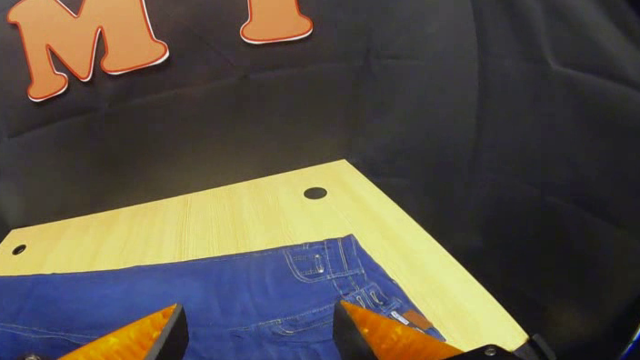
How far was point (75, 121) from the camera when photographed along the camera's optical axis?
483 mm

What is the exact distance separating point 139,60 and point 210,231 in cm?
44.3

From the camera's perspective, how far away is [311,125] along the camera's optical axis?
726mm

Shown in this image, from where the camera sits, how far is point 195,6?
45.9cm

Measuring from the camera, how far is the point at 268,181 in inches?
29.61

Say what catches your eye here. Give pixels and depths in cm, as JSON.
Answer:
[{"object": "waist", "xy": [341, 275], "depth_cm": 41.1}]

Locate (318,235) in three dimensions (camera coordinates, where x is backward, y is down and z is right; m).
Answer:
(-0.527, 0.114, 0.000)

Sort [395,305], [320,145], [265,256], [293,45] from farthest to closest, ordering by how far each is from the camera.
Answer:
[320,145], [293,45], [265,256], [395,305]

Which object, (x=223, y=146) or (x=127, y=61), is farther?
(x=223, y=146)

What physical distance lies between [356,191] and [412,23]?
0.520 m

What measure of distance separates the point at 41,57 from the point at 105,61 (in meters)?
0.173

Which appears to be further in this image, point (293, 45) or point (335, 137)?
point (335, 137)

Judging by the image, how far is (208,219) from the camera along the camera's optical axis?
597 mm

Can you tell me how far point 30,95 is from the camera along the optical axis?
0.390 m

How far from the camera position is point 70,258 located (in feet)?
1.454

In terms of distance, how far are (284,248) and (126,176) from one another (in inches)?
18.25

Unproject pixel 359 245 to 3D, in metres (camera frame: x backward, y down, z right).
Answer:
(-0.482, 0.123, 0.070)

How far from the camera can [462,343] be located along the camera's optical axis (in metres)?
0.281
